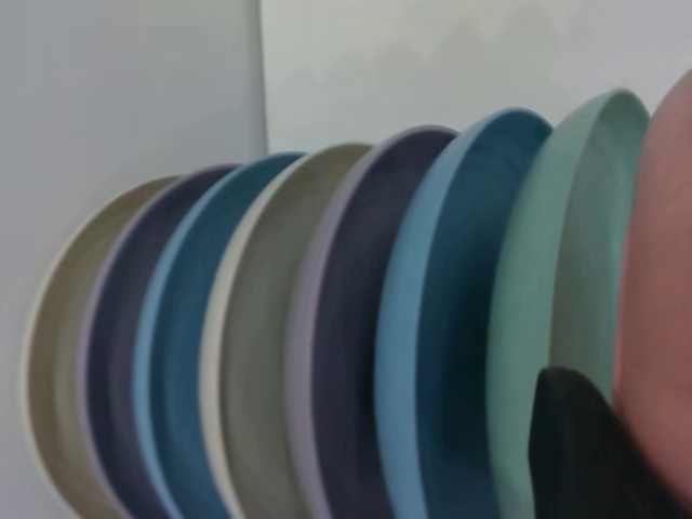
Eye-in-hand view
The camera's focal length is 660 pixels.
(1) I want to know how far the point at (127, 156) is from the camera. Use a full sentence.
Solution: From where the picture was taken, the point at (127, 156) is about 0.389 metres away.
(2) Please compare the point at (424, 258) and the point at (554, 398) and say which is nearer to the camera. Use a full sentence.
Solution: Of the point at (424, 258) and the point at (554, 398), the one in front from the camera's view is the point at (554, 398).
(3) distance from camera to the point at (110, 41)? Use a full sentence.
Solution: Measured from the camera, the point at (110, 41) is 0.387 metres away.
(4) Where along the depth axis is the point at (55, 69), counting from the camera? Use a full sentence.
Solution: In camera coordinates, the point at (55, 69) has a depth of 0.358 metres.
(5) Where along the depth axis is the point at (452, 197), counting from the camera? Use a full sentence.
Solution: The z-distance from the camera to the point at (452, 197) is 0.221 metres.
